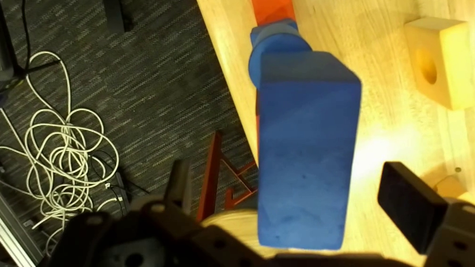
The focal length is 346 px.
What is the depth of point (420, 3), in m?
0.35
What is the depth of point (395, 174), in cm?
14.8
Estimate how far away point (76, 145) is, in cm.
154.5
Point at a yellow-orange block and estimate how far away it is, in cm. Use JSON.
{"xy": [461, 69], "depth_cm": 30.2}
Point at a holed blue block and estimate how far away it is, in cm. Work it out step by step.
Location: (307, 154)
Opposite edges: (259, 149), (353, 151)
Span in pixels = sqrt((353 - 259)^2 + (151 - 149)^2) = 94 px
Actual span: about 3.6 cm
Distance from the camera = focal length * actual span / span in pixels = 346 * 3.6 / 94 = 13.3 cm
